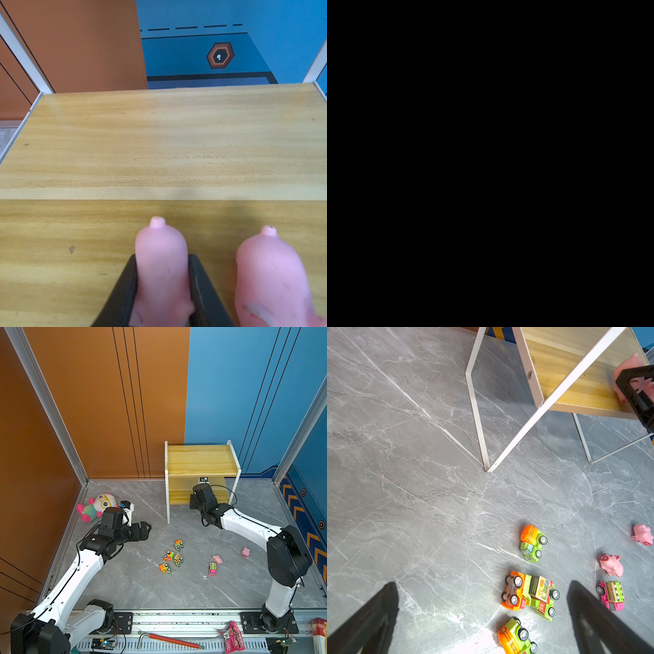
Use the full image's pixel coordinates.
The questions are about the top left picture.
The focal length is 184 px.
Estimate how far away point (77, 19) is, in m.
0.288
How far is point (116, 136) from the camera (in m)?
0.162
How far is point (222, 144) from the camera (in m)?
0.150
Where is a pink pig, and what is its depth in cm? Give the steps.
Position in the image: (160, 246)
Endpoints: (137, 270), (187, 274)
Apparent size = sqrt((187 - 137)^2 + (274 - 270)^2) = 50 px
Physical size ≈ 2.2 cm
Depth = focal length * physical size / apparent size = 184 * 2.2 / 50 = 8.1 cm
